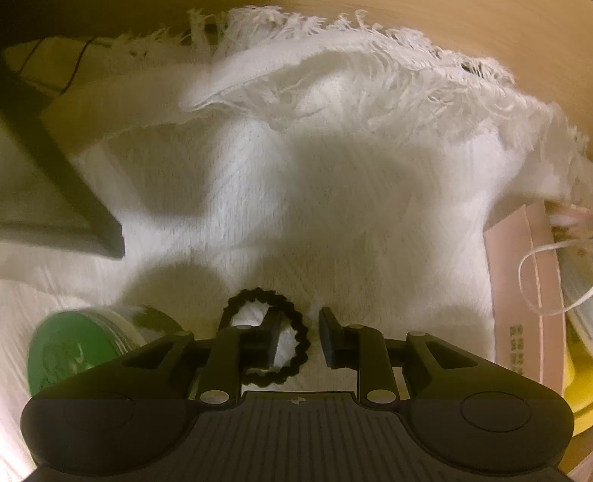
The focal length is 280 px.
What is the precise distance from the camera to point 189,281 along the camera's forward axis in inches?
5.84

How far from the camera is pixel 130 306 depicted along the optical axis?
0.144m

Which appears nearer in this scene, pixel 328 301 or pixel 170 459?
pixel 170 459

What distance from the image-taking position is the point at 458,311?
0.160 meters

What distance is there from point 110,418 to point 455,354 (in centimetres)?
9.7

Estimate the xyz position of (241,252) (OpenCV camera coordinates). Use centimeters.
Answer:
(-3.0, 0.6, 15.1)

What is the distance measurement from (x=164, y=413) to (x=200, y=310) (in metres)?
0.103

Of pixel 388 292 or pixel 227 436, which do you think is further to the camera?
pixel 388 292

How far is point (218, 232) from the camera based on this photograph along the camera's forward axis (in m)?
0.143

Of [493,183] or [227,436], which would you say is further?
[493,183]

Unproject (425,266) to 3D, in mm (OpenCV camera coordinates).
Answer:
(83, 16, 168)

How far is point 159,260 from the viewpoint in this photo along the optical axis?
143 millimetres

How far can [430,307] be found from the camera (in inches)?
6.35

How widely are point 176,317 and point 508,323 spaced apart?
0.687 feet

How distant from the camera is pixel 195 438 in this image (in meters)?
0.044

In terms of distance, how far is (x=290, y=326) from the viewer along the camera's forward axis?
0.514ft

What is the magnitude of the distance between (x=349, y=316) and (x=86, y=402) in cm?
14.2

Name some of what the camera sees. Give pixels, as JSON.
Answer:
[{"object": "green-lidded container", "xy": [66, 353]}, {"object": "black hair tie", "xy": [293, 337]}]
